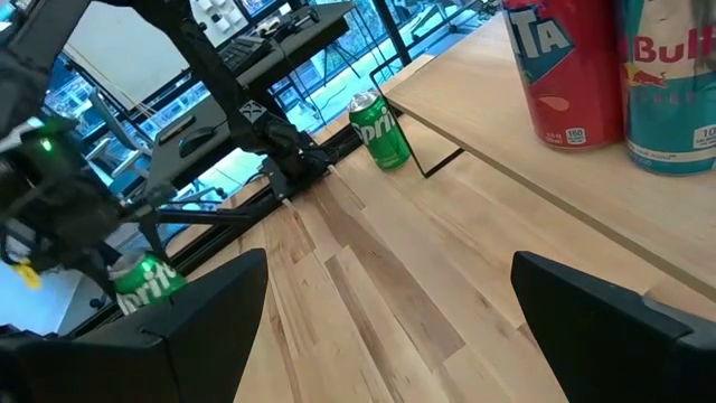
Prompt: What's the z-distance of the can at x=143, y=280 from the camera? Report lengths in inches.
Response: 18.2 inches.

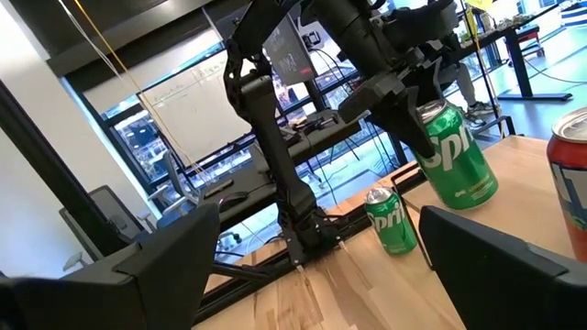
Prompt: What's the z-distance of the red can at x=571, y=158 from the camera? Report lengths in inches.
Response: 7.0 inches.

